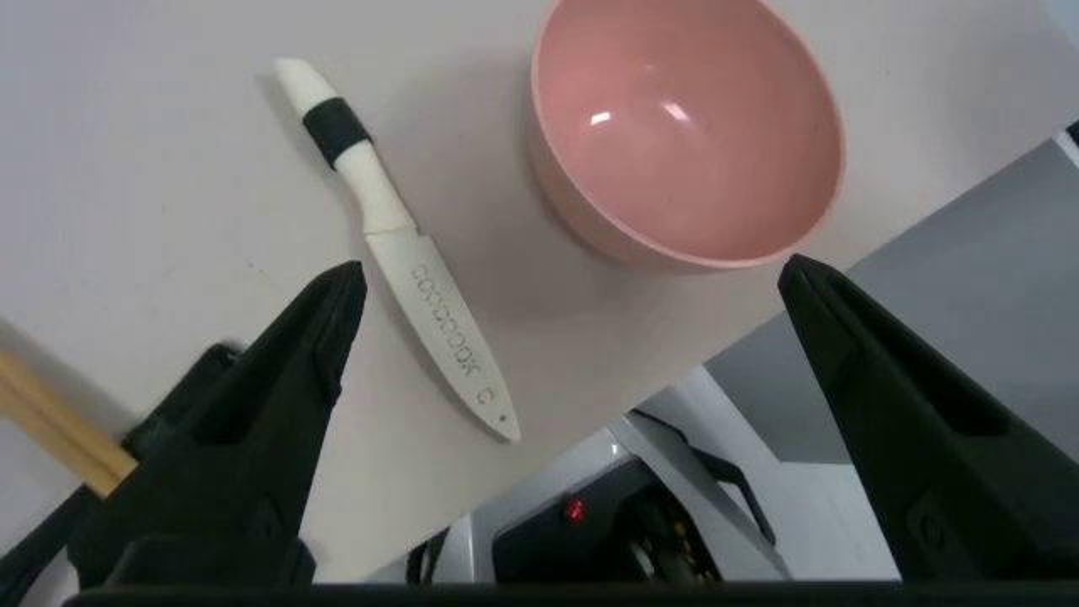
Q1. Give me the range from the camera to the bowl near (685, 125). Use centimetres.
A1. It's about 30.7 cm away.

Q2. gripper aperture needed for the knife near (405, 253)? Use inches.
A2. The knife near (405, 253): about 1.1 in.

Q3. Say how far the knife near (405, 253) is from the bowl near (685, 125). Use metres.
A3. ~0.168 m

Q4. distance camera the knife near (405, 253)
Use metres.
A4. 0.265 m or so.

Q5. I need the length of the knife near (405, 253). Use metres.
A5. Roughly 0.207 m.

